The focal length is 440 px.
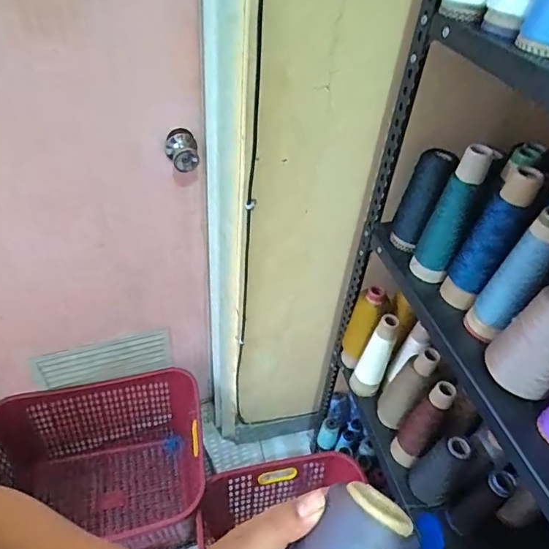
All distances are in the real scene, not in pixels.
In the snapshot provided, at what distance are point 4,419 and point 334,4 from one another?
121.3cm

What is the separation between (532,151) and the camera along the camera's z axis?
62.0 cm

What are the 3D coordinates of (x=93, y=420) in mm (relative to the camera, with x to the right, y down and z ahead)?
(-520, 419, 1264)

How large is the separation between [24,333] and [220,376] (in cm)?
51.1

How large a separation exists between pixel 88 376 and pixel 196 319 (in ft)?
1.052

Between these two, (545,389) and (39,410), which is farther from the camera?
(39,410)

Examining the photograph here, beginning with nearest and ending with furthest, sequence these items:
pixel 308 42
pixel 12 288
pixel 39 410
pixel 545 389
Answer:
pixel 545 389, pixel 308 42, pixel 12 288, pixel 39 410

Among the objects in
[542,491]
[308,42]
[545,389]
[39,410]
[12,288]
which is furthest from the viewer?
[39,410]

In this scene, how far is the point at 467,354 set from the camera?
0.686 m

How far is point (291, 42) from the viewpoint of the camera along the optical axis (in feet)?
2.145

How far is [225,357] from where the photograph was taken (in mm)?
1138

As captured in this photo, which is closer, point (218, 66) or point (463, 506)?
point (218, 66)

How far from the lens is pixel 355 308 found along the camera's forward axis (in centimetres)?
95.6

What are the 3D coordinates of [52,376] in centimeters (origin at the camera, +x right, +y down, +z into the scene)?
(-56.8, 26.2, 112.9)

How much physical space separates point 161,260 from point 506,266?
2.588ft

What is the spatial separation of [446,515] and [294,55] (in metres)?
0.830

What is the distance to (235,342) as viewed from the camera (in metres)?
1.081

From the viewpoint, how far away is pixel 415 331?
0.893 m

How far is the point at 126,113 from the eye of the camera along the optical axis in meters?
0.702

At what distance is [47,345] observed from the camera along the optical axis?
115.1cm

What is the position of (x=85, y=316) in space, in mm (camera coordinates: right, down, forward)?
(-499, 112, 1168)

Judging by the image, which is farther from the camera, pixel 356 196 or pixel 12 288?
pixel 12 288

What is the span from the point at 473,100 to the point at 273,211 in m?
0.402
